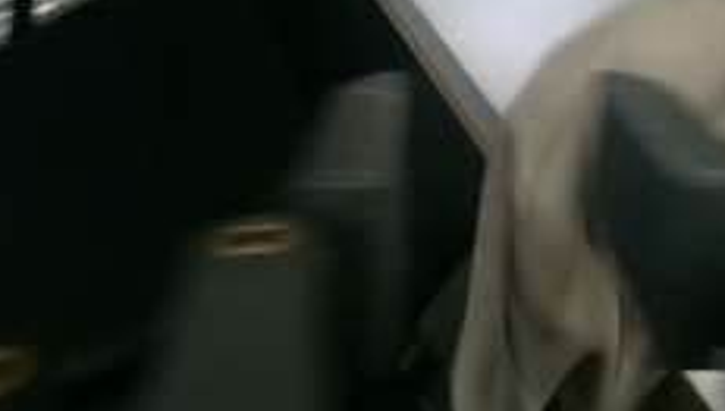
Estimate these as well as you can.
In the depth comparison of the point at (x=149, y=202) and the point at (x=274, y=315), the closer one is the point at (x=274, y=315).
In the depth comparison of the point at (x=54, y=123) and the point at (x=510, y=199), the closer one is the point at (x=510, y=199).
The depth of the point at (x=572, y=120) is 100 millimetres.
